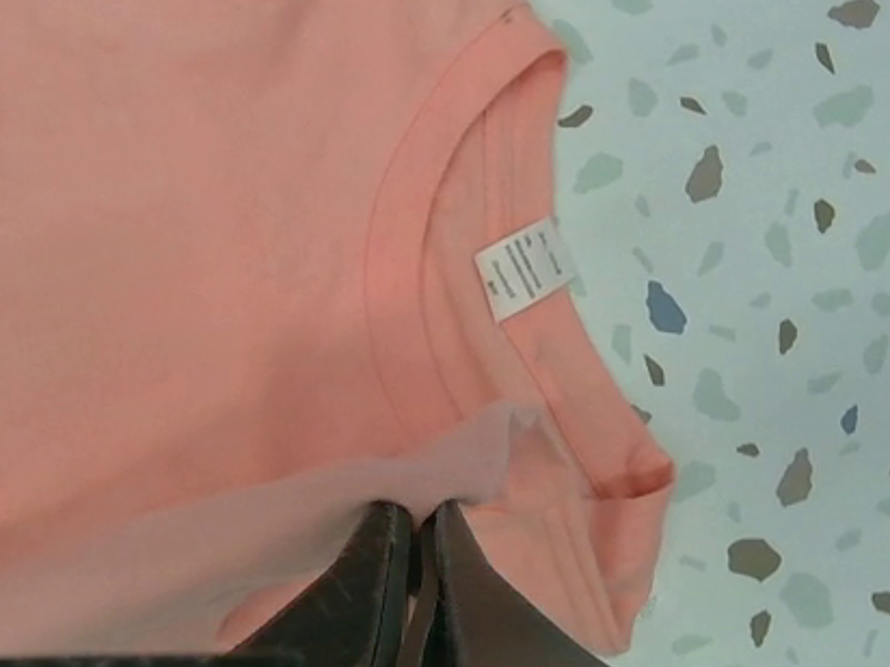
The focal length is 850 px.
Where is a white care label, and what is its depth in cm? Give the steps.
Pixel: (523, 266)
Edge pixels: (485, 288), (564, 248)
Span in the image = sqrt((564 - 485)^2 + (288 - 248)^2) = 89 px
Actual span ≈ 3.3 cm
Distance = focal length * actual span / span in the image = 850 * 3.3 / 89 = 31.5 cm
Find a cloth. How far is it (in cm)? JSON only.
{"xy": [115, 180], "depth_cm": 29.3}
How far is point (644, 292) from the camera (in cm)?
31.5
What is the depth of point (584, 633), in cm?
30.0
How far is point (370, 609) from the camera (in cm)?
9.2
